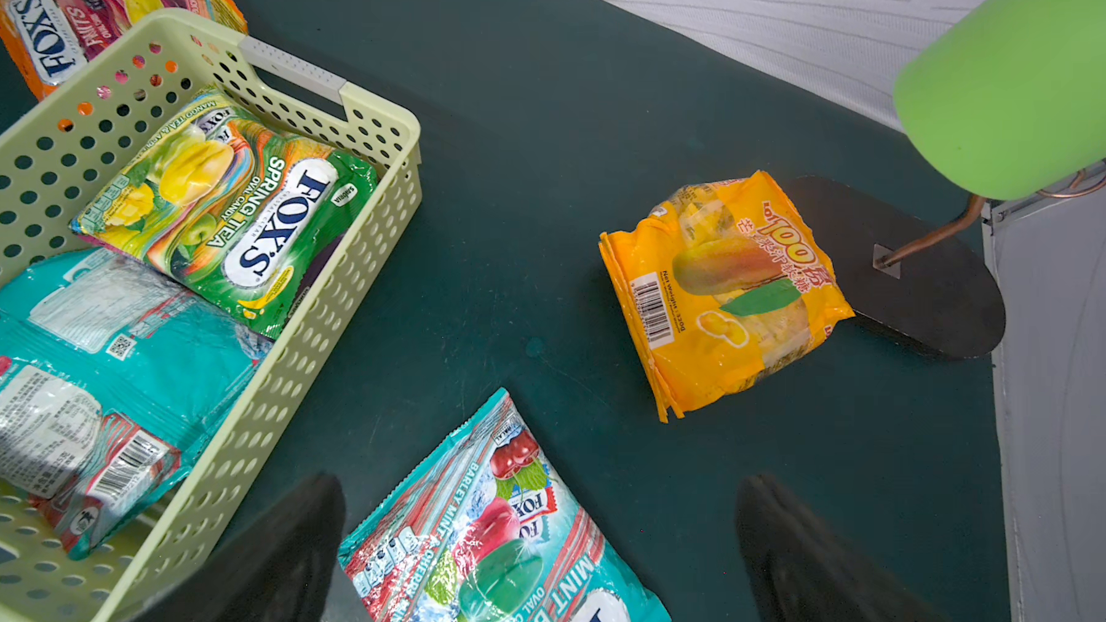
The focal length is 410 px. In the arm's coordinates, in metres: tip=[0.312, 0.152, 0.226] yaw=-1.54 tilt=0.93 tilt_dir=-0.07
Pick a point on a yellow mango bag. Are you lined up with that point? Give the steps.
Yellow mango bag: pixel (723, 293)
Spot straight below the gripper: (492, 489)
Error right in the image ≈ 0.163 m
Error up in the image ≈ 0.124 m
Image right, in the arm's axes = (cos(yaw), sin(yaw)) = (cos(-1.54), sin(-1.54)) = (0.031, -1.000)
Image up, in the arm's axes = (-sin(yaw), cos(yaw)) = (1.000, 0.031)
Move = error right × image right + error up × image up = 0.163 × (0.031, -1.000) + 0.124 × (1.000, 0.031) = (0.129, -0.159) m
Goal = tip + move = (0.312, 0.152) + (0.129, -0.159) = (0.441, -0.007) m
Length of the move = √(0.129² + (-0.159)²) = 0.205 m
Lined up (within 0.02 m)? 0.205 ≥ 0.02, so no
